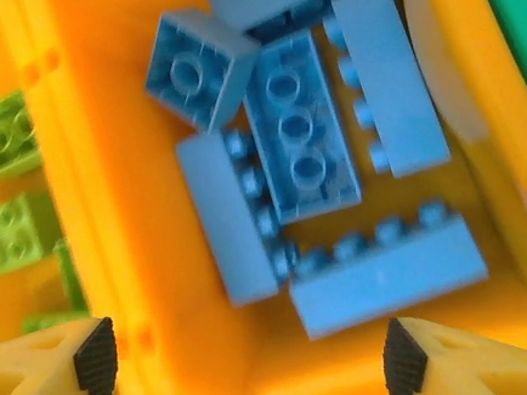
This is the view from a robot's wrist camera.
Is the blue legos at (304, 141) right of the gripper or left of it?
right

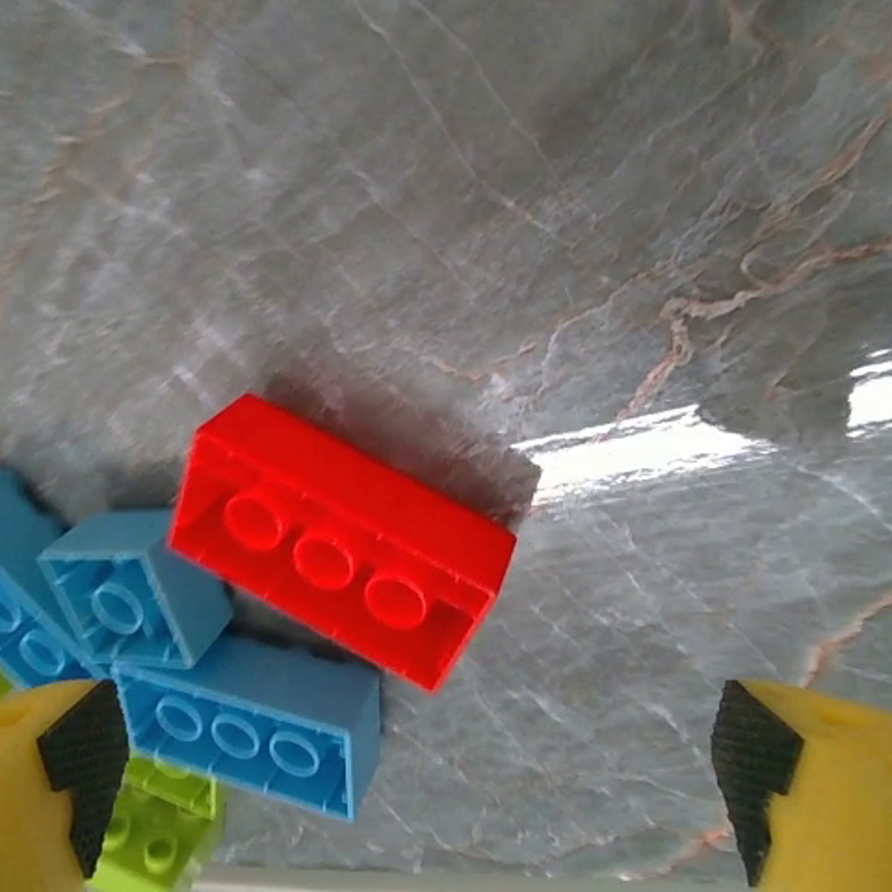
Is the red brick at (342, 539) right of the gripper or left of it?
left

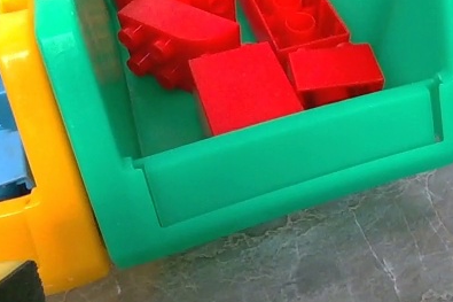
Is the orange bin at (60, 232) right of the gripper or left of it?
left

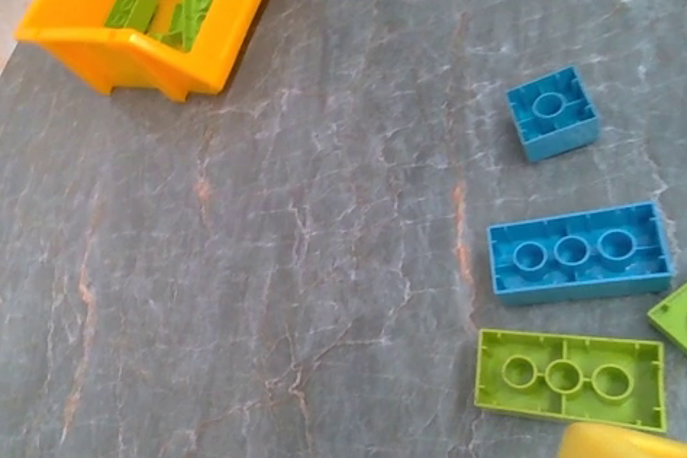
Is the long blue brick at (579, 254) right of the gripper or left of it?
right

